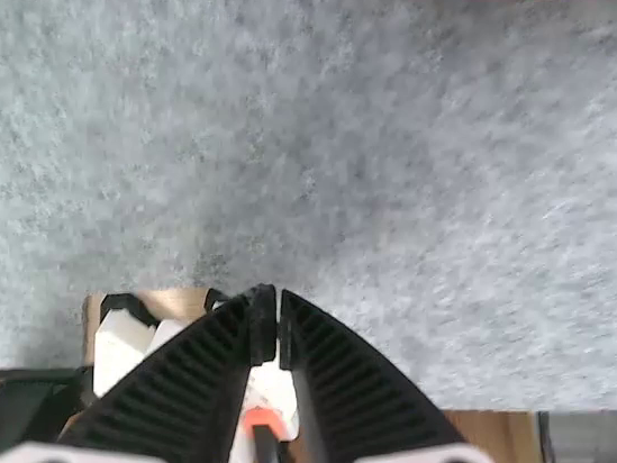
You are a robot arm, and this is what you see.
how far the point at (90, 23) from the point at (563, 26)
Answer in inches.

Roughly 5.6 inches in a straight line.

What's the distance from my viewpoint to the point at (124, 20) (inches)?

Roughly 6.2 inches.

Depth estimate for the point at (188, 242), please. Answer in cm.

Around 21.1 centimetres.

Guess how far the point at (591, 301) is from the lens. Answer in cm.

That's 20.0 centimetres.

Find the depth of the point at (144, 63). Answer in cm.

The point at (144, 63) sits about 16.6 centimetres away.

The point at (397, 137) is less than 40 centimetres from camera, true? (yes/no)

Yes

